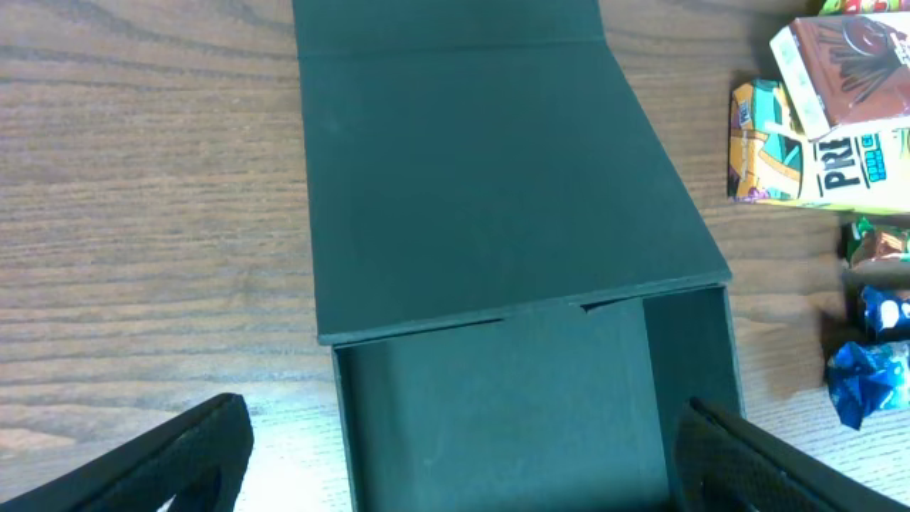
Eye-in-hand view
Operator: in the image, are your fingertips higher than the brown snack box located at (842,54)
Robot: No
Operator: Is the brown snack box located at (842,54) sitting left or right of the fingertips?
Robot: Right
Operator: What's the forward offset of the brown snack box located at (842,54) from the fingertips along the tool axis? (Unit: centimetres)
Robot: 23.8 cm
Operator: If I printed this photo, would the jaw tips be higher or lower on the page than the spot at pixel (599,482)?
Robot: Higher
